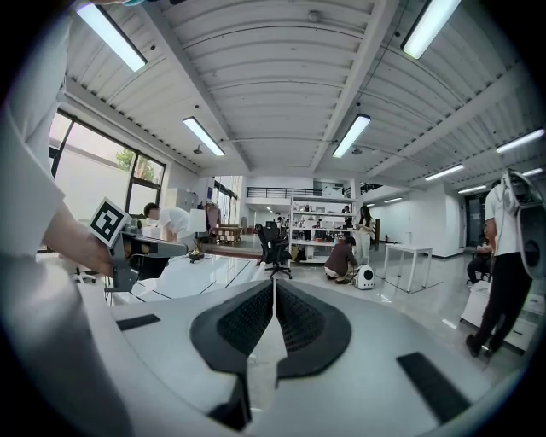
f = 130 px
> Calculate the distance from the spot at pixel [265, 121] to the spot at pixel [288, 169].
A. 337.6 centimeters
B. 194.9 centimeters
B.
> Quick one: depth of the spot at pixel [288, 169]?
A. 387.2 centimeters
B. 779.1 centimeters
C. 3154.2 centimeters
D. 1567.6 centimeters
A.
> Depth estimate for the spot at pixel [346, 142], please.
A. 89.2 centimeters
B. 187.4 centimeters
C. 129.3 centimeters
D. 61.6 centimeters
B.
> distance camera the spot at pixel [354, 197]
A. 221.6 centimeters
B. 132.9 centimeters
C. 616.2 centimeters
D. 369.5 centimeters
D.
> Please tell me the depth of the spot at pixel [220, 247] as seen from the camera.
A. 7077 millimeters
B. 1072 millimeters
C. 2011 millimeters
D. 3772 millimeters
D.
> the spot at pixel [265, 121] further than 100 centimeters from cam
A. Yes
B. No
A.
